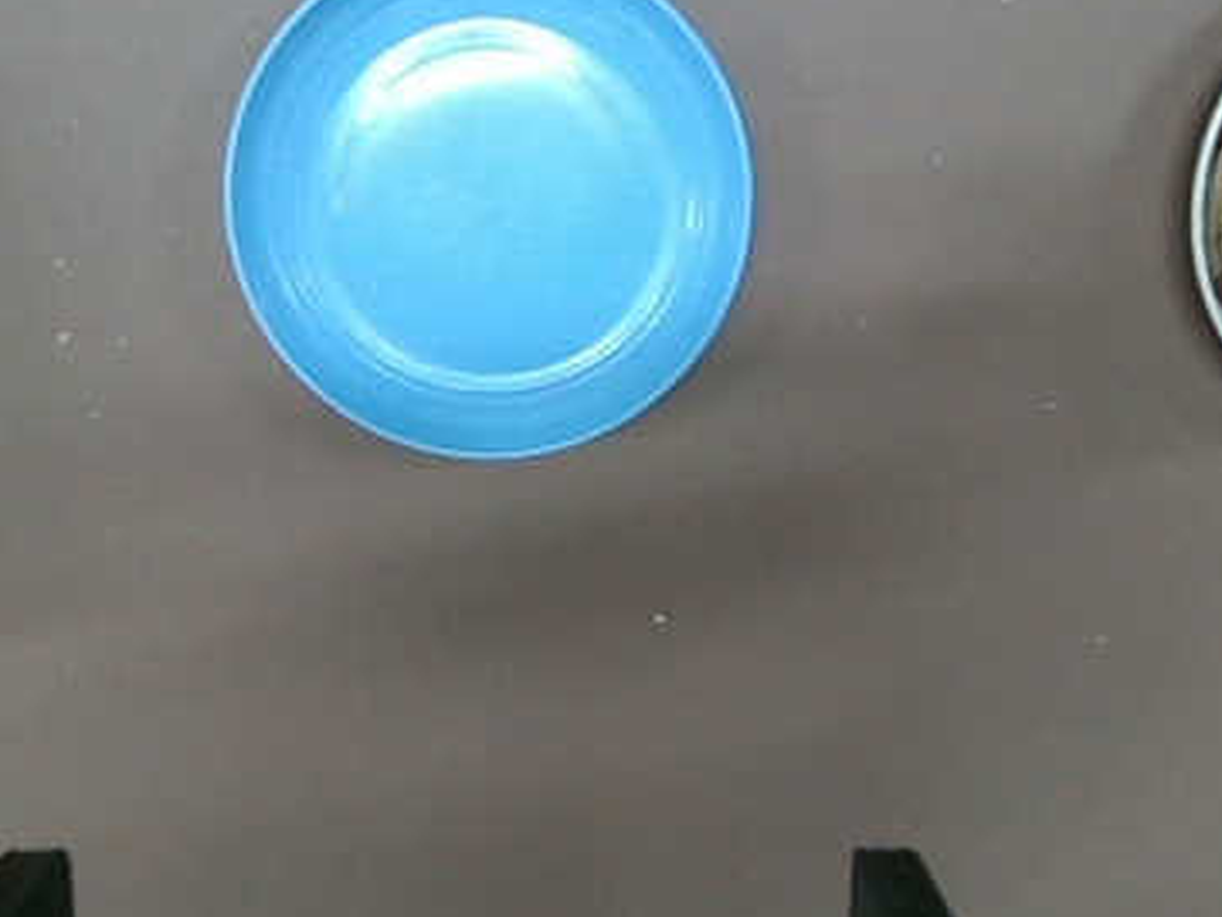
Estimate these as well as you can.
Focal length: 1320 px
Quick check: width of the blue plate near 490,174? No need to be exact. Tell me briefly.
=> Just about 20 centimetres.
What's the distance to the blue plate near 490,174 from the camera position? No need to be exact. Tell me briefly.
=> The depth is 51 centimetres.
